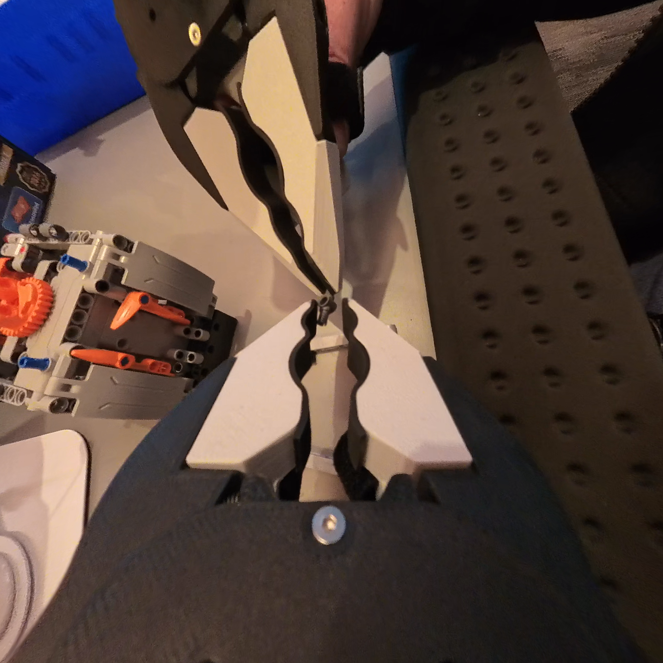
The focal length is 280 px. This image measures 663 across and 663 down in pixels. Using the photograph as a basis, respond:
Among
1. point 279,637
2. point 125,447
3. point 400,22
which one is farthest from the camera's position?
point 125,447

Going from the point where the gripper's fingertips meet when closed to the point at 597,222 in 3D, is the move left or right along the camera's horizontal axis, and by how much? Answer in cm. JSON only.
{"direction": "right", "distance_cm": 14.1}

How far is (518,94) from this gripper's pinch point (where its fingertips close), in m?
0.183

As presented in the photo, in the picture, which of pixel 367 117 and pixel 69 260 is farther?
pixel 367 117

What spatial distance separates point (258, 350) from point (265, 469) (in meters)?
0.042

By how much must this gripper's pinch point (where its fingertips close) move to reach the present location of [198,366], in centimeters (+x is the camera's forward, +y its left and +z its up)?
(3.8, 9.1, -3.9)

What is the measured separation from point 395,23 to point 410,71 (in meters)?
0.040

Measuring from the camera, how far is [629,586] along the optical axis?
11.1cm

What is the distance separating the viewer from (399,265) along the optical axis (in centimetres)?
19.4

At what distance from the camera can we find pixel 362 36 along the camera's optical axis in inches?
5.75

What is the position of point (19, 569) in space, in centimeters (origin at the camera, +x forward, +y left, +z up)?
(20.9, 23.4, -17.9)

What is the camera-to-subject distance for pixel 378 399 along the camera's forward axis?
0.258ft

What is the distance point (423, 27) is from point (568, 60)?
118.8cm

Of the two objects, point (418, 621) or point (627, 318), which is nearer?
point (418, 621)

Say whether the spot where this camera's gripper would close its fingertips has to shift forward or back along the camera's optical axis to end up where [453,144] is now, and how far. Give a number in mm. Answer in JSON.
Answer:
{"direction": "forward", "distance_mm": 30}

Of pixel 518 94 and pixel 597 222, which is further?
pixel 518 94

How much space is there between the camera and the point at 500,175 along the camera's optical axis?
0.168 m

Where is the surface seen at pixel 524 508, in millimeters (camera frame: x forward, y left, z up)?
(55, -38, -35)

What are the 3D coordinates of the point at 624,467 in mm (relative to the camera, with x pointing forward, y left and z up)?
(121, -127, -59)

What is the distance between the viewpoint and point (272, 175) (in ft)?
0.476

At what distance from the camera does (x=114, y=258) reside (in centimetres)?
13.8

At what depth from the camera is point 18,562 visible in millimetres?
211

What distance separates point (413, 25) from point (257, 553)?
27.3 cm

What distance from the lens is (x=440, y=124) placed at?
18.8 cm

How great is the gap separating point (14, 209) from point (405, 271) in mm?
420

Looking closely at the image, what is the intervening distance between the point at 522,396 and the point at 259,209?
0.157m

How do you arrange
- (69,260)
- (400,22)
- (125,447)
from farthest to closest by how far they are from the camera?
(125,447)
(400,22)
(69,260)
